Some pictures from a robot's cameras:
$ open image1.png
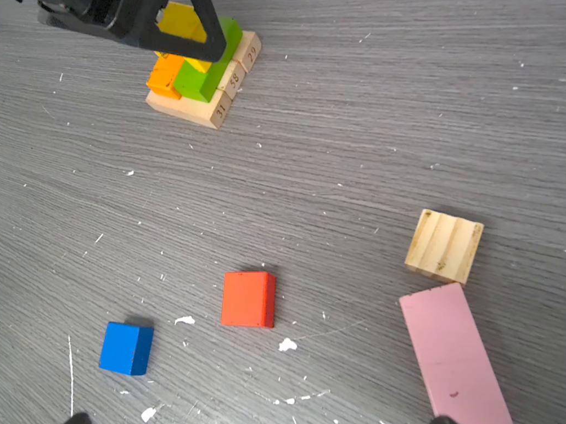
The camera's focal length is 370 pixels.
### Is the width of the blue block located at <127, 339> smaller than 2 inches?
yes

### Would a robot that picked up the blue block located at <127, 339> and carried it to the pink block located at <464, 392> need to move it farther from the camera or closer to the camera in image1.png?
closer

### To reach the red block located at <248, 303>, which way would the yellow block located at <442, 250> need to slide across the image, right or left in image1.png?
left

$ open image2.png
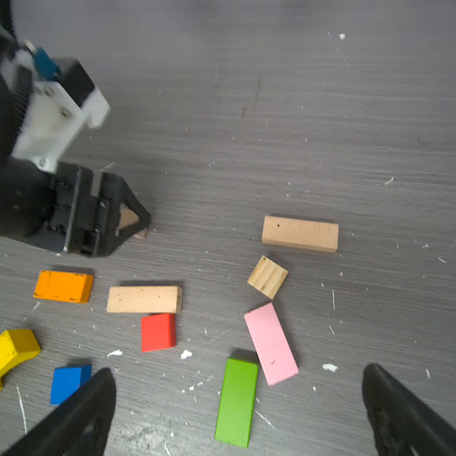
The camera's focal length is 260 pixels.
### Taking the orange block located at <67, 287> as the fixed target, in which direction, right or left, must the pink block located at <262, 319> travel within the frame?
left

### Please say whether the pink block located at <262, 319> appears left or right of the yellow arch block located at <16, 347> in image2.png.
right

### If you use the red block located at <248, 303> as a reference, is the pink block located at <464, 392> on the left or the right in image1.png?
right

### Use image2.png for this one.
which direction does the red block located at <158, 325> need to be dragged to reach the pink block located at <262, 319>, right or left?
right

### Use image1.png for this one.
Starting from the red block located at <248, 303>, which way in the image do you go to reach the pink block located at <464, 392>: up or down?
down

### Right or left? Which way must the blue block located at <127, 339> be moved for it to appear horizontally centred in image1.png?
right

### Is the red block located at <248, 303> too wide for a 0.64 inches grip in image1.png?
yes

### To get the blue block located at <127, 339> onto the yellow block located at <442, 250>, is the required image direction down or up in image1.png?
up

